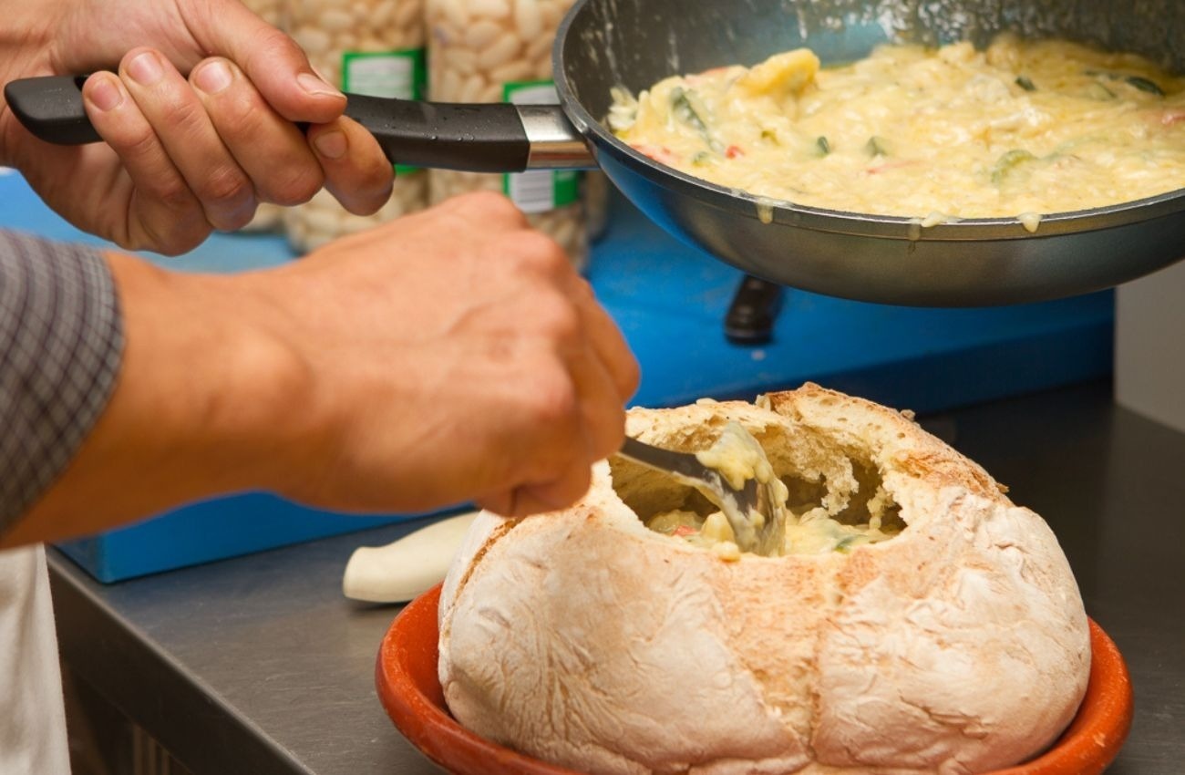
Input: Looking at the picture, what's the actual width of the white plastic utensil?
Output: 1.0 in.
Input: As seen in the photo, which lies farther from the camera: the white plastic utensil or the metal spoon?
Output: The white plastic utensil.
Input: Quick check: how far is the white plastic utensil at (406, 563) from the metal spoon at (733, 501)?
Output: 8.6 in.
